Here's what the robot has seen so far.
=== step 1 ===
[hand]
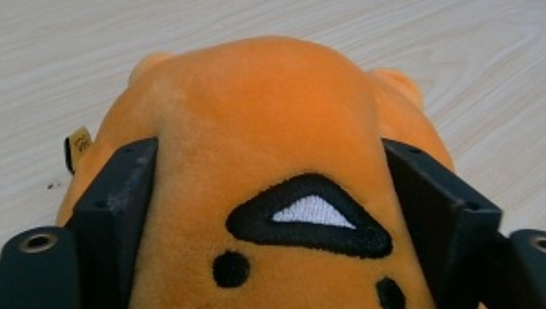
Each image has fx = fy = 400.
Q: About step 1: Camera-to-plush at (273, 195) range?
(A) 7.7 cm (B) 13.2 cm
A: A
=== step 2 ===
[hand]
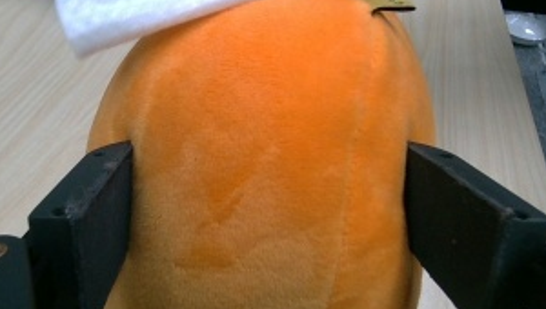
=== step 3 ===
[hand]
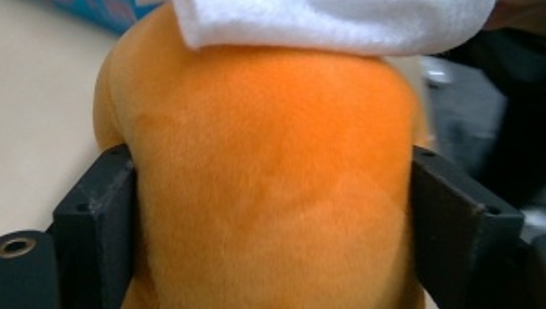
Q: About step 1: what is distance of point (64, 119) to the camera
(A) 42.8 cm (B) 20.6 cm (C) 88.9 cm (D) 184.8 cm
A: B
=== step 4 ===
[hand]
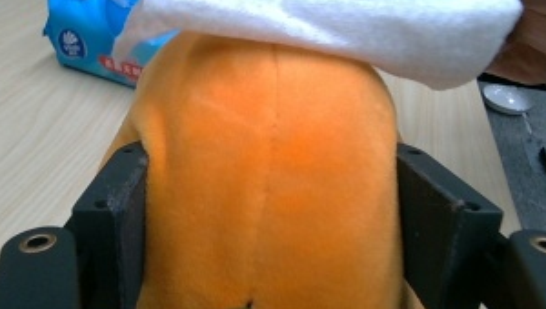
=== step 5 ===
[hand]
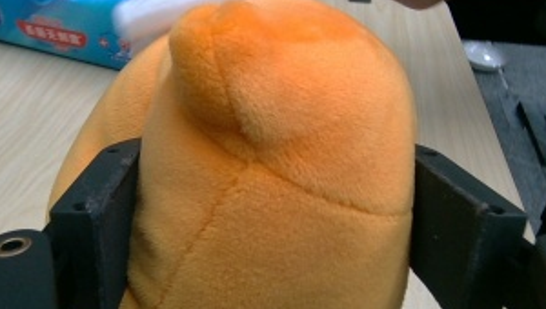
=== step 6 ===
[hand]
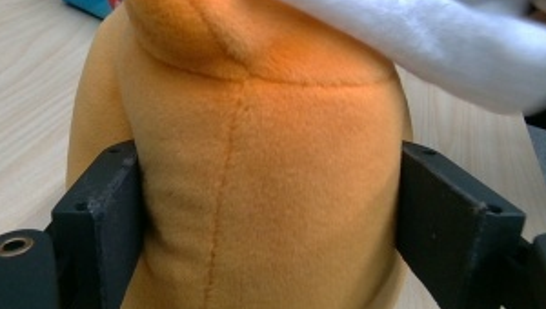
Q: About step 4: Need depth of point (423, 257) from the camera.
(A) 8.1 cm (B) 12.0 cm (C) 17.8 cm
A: A
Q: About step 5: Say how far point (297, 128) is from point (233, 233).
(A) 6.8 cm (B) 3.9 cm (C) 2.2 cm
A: C
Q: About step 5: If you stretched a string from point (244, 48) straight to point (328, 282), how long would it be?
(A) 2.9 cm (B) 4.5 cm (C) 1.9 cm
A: B
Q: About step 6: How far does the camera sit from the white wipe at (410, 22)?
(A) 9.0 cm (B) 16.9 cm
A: A
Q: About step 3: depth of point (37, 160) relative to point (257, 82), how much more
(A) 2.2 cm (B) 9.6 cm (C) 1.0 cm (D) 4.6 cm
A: B
